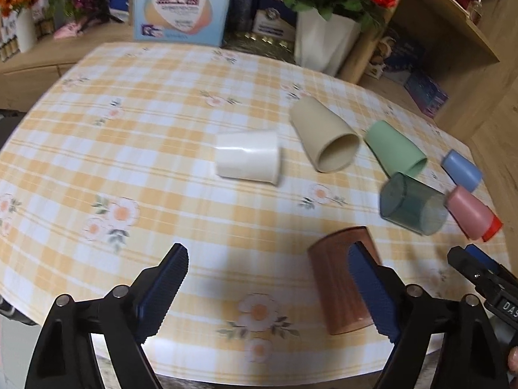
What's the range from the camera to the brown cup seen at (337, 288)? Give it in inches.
About 6.9 inches

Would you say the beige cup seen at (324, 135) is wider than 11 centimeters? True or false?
False

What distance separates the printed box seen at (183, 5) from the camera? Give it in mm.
About 436 millimeters

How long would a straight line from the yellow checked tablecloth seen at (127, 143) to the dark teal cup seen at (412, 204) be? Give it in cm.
About 38.0 centimeters

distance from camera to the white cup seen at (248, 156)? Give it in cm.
About 23.5 centimeters

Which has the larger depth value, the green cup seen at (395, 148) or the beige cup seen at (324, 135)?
The green cup

